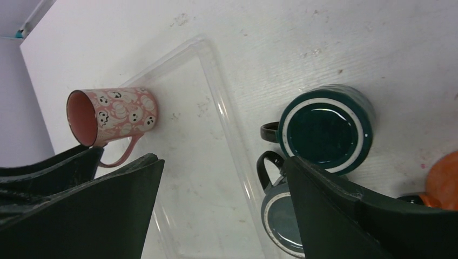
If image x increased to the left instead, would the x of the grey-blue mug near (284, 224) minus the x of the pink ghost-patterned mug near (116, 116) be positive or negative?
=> negative
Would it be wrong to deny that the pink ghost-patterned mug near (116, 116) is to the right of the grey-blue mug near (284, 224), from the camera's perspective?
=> no
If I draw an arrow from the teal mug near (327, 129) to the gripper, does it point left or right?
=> left
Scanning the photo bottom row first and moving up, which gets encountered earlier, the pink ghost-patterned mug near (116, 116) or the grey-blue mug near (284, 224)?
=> the grey-blue mug
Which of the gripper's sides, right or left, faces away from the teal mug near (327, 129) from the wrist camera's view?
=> left
